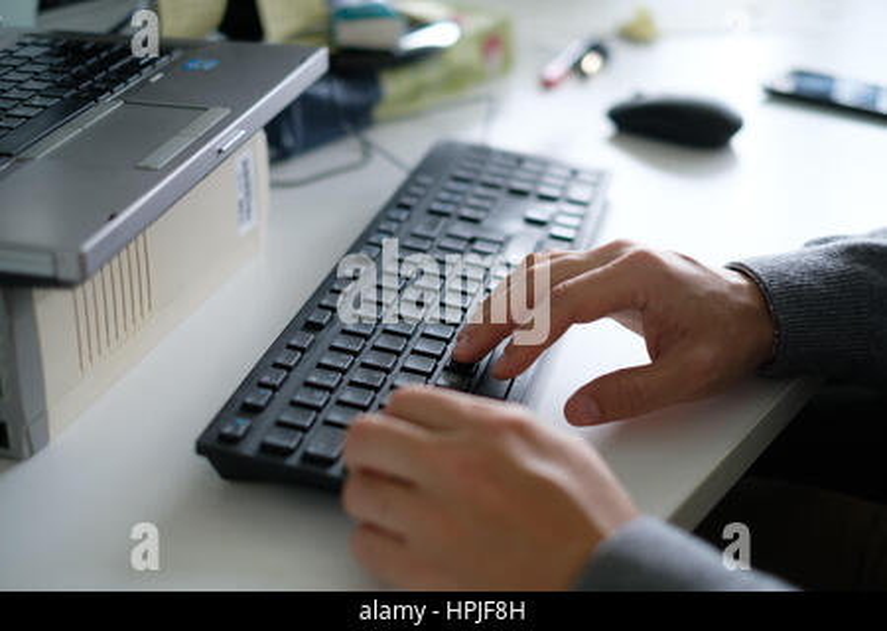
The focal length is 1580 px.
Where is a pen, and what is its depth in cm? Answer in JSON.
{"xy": [568, 62], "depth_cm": 142.4}
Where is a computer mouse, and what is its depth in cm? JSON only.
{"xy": [679, 119], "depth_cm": 126.9}
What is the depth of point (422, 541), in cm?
80.9
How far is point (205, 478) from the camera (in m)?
0.89
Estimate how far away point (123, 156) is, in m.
0.92
